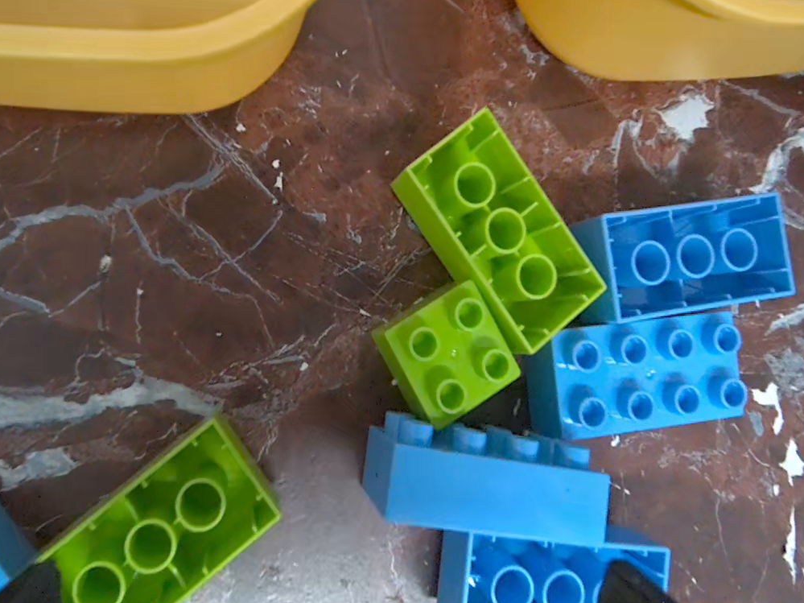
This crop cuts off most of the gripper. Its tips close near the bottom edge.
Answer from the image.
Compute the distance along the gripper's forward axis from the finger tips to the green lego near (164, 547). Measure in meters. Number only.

0.042

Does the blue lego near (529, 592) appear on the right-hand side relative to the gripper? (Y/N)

Y

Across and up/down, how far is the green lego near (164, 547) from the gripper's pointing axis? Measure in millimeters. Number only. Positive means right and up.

-43, -38

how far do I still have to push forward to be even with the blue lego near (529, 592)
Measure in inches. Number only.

1.7

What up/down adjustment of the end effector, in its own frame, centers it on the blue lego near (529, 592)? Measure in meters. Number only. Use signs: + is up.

-0.057

